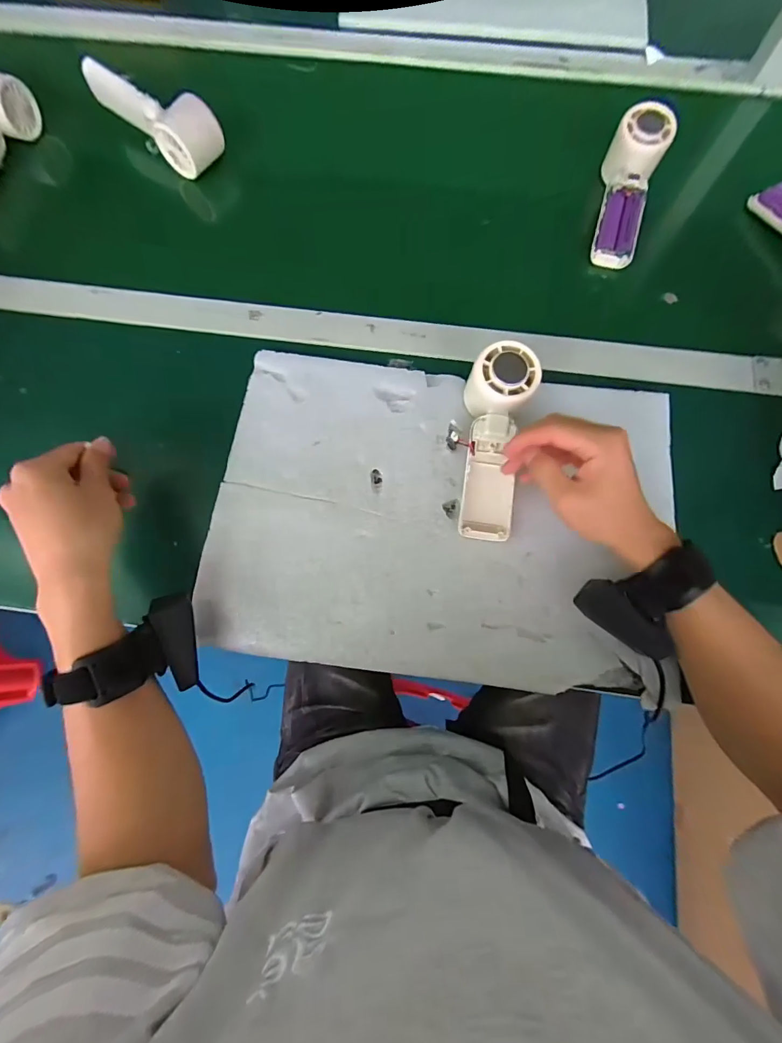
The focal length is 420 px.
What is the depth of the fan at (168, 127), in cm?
48.3
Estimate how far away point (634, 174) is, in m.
0.435
